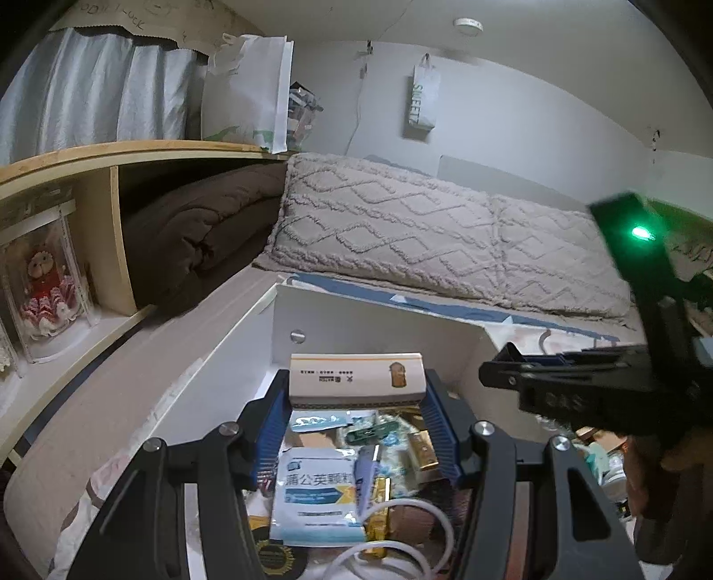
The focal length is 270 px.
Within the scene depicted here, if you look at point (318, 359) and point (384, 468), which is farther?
point (384, 468)

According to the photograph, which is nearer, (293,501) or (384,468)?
(293,501)

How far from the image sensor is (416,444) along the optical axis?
0.226 m

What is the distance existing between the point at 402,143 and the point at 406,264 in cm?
72.2

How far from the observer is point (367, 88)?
36.97 inches

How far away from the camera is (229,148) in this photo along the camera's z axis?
1.659 ft

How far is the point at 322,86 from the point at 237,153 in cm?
77.6

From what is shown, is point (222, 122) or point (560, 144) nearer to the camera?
point (222, 122)

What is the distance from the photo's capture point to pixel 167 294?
0.372 m

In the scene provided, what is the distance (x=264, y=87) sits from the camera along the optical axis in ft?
1.788

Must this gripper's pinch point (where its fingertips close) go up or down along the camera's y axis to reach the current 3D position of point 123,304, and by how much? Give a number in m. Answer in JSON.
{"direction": "up", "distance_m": 0.038}

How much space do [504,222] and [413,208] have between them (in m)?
0.327

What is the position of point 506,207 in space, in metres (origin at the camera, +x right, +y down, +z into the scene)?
(0.507, -0.324, 0.764)

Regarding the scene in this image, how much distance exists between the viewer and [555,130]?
2.771 feet

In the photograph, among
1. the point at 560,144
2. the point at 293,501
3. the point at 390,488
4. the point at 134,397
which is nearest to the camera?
the point at 293,501

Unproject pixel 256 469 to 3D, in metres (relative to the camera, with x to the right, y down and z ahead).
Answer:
(-0.028, 0.048, 0.066)

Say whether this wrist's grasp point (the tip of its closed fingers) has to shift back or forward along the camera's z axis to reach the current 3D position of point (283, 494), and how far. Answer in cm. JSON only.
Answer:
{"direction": "forward", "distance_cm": 3.9}

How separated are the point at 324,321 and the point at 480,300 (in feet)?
1.677

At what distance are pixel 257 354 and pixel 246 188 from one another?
40.4cm

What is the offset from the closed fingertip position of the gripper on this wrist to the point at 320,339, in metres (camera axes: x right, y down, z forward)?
(-0.040, 0.006, 0.202)

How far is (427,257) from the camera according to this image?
675 millimetres

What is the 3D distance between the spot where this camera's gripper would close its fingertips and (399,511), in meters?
0.132

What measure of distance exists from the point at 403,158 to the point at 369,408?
121.3cm

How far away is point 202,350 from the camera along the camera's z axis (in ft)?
1.165

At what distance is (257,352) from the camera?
0.282m

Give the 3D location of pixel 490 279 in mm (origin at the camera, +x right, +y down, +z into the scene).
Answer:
(381, -71, 692)

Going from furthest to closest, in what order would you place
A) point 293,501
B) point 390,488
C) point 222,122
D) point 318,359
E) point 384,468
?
point 222,122 > point 384,468 > point 390,488 > point 293,501 > point 318,359
